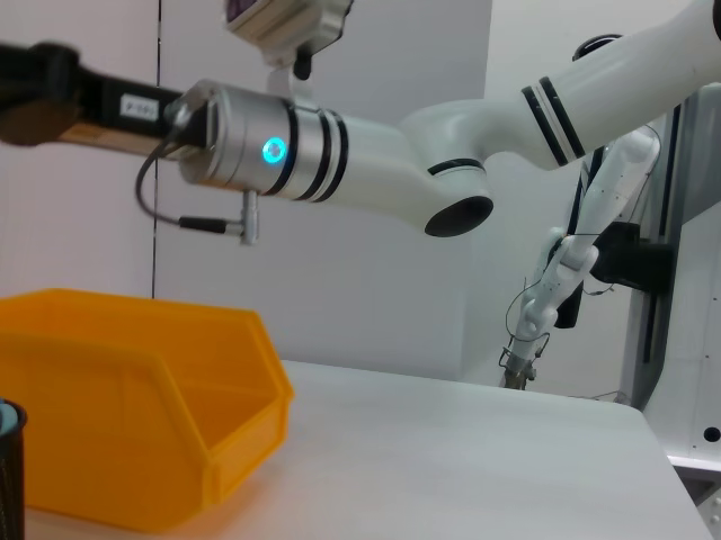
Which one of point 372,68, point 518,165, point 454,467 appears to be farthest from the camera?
point 518,165

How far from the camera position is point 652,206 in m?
1.97

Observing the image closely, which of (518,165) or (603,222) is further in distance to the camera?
(518,165)

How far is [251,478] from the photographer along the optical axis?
0.51 meters

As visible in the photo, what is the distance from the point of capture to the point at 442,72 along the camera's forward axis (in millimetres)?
784

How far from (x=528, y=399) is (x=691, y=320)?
1.36 metres

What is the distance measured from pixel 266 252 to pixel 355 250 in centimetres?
11.2

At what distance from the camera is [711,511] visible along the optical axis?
6.256 ft

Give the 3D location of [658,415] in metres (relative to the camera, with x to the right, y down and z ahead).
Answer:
(0.853, 0.400, 1.939)

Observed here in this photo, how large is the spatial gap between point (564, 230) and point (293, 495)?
176.5 centimetres

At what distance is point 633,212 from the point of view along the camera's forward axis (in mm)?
2022

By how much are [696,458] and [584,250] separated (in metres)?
0.67

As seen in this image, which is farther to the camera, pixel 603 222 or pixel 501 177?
pixel 501 177

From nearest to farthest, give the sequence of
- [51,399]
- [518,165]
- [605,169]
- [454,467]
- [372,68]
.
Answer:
[51,399] → [454,467] → [372,68] → [605,169] → [518,165]

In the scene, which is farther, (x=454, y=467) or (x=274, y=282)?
(x=274, y=282)

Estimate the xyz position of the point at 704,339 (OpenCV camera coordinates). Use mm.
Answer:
(952, 180, 1879)

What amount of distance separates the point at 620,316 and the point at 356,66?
178.8 cm

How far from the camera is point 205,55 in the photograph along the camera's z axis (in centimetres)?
83.8

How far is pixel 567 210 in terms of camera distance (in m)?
2.20

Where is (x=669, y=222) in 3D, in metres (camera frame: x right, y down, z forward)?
(0.871, -0.140, 1.907)

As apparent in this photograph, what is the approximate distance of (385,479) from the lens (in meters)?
0.52

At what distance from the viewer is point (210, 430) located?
1.697ft

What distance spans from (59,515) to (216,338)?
0.509 ft
